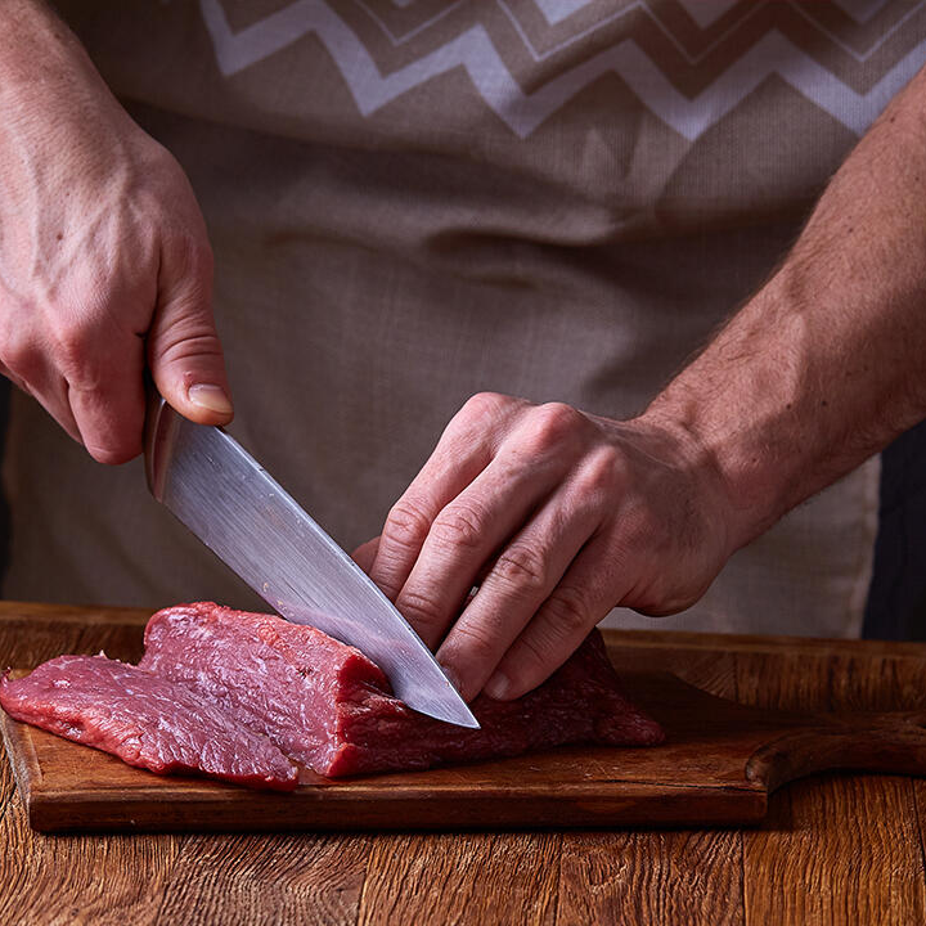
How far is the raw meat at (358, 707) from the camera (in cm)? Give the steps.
Endpoints: (153, 671), (651, 717)
Real size ≈ 18.0 cm
Size in pixels = √((651 - 153)² + (717 - 671)²) = 500 px
Focal length ≈ 3330 px
Distance from the camera = focal length × real size / size in pixels = 3330 × 18.0 / 500 = 119.9 cm
